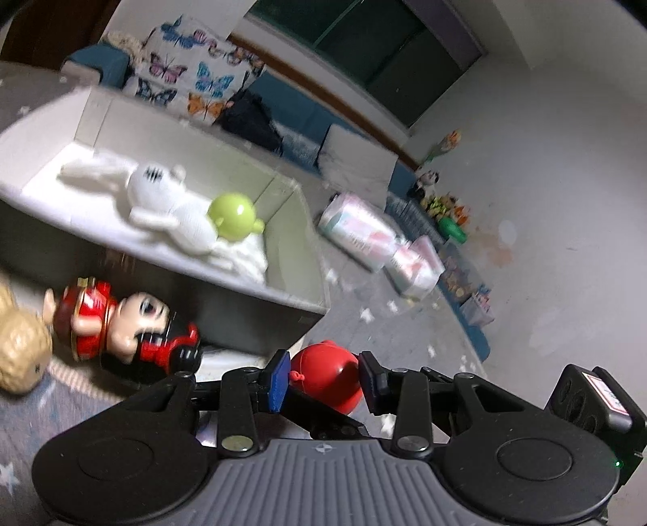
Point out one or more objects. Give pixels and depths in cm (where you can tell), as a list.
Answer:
- green round toy (233, 217): 26.3 cm
- white plush rabbit (162, 202): 21.5 cm
- tan plush (20, 352)
- grey box (259, 312): 19.5 cm
- red-dressed doll (121, 324): 12.5 cm

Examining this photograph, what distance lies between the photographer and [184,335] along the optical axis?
14.4 cm

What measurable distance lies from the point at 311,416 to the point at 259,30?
2.447 meters

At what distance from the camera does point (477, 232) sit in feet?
6.902

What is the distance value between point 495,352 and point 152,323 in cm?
217.5

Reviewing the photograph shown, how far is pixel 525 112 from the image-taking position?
6.051ft

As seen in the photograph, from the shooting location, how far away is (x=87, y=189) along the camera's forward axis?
20.1 cm

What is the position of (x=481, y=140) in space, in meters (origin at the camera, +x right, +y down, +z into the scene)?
(1.369, -1.272, 2.164)

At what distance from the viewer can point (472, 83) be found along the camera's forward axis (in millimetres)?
2272

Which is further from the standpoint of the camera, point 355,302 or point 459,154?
point 459,154

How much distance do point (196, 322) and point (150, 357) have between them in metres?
0.066

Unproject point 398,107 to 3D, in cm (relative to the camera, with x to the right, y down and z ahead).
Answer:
(73.2, -180.6, 260.7)

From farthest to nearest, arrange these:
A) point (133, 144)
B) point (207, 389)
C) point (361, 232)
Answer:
point (361, 232) > point (133, 144) > point (207, 389)

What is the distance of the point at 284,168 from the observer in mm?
558

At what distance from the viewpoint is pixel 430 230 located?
7.123ft

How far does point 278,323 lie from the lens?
0.210 m

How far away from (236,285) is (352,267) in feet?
0.996

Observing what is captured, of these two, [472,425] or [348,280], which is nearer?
[472,425]
